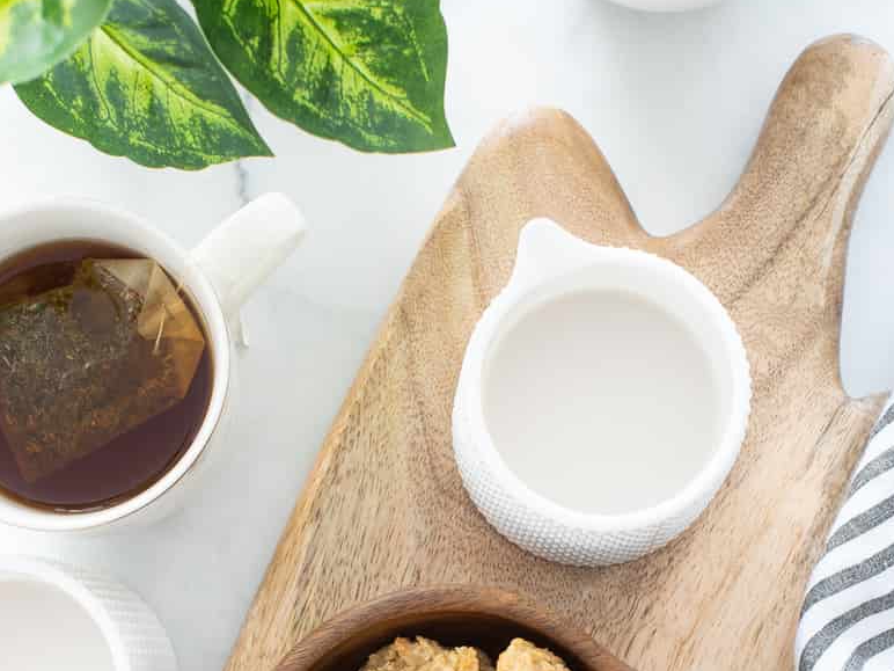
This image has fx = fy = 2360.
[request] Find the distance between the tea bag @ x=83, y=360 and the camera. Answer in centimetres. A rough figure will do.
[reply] 66 centimetres.
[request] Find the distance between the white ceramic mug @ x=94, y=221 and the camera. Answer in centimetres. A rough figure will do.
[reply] 65 centimetres.
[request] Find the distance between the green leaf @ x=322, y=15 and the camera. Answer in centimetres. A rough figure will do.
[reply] 59 centimetres.
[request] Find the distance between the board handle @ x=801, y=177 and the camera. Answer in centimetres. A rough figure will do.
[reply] 72 centimetres.
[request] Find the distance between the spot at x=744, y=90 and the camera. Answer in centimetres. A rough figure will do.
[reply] 75 centimetres.
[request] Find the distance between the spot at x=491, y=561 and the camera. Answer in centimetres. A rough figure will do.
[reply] 71 centimetres.
